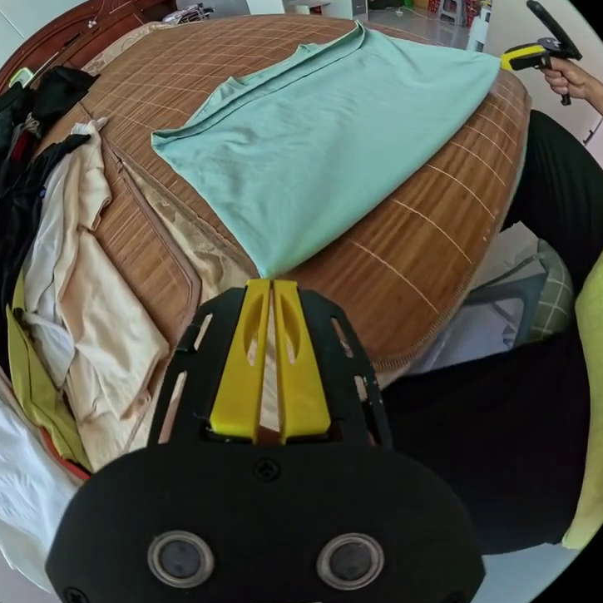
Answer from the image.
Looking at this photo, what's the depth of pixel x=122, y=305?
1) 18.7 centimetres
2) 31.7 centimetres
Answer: 2
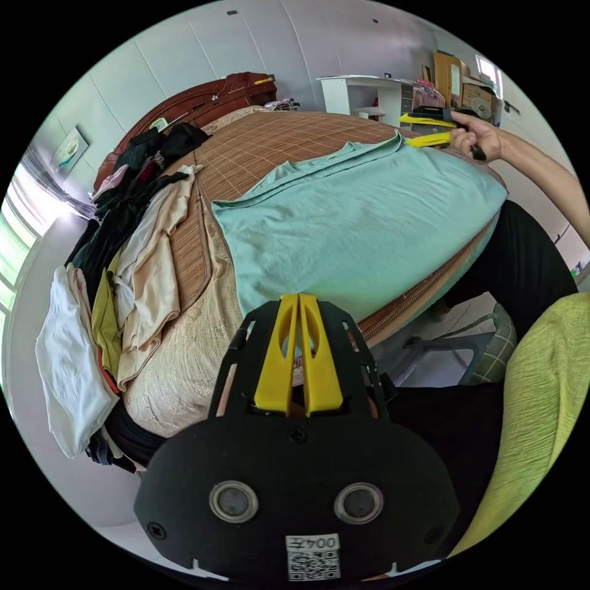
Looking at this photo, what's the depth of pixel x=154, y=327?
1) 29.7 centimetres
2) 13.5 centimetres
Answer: 1
